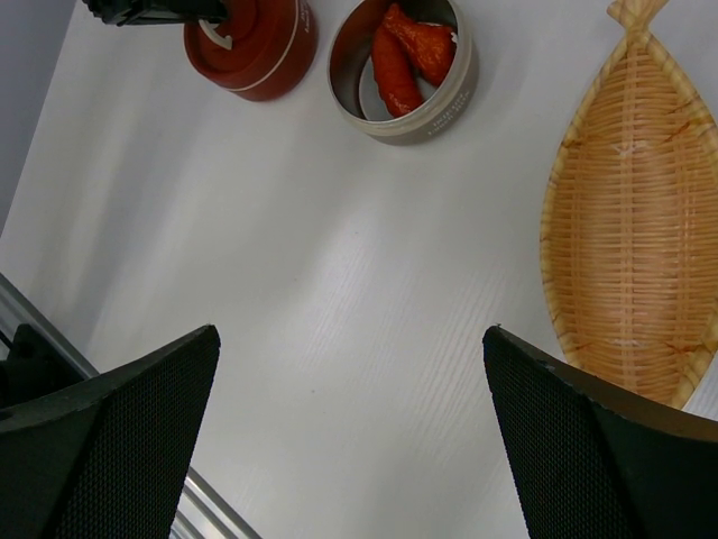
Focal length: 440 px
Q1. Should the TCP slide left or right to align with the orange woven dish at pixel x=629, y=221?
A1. Confirmed: right.

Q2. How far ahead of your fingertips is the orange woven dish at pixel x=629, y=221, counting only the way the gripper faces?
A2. Roughly 0.133 meters ahead of the tips.

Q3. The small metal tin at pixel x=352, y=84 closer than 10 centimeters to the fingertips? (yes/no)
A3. no

